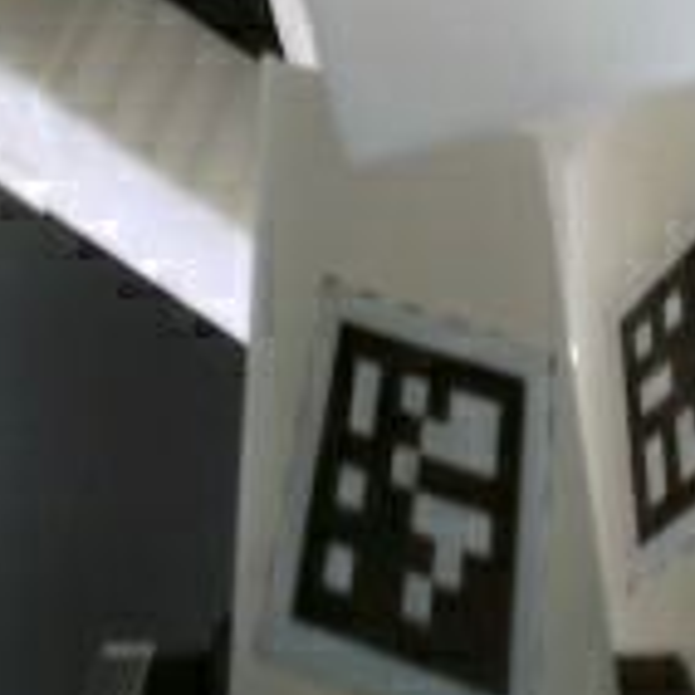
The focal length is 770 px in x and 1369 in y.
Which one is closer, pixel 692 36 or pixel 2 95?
pixel 692 36

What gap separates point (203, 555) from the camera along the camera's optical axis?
0.29 meters

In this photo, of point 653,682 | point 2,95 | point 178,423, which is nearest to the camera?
point 653,682

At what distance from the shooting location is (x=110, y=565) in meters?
0.31

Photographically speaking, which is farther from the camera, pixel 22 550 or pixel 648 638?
pixel 22 550

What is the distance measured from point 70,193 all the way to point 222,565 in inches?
5.11

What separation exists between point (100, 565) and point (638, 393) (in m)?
0.25

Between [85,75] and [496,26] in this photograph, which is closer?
[496,26]

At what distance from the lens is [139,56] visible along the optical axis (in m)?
0.17

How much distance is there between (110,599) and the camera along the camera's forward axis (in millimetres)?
325

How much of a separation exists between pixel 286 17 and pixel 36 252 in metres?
0.13

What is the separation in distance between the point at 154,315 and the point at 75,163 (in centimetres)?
6.9

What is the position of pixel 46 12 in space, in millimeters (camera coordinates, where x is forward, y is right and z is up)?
(172, -67, 42)

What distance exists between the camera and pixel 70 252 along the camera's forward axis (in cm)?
23.5

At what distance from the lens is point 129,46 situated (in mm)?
174

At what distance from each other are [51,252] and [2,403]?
65 millimetres

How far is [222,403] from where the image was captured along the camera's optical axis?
0.24 m

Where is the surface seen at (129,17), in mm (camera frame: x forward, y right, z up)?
(177, -50, 43)

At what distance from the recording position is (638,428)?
11.4 centimetres

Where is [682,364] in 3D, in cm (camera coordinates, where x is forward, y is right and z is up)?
(10.9, 4.7, -0.1)

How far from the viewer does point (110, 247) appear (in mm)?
176

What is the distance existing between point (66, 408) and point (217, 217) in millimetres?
133

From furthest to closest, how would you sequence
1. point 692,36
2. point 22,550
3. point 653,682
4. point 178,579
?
point 22,550
point 178,579
point 653,682
point 692,36
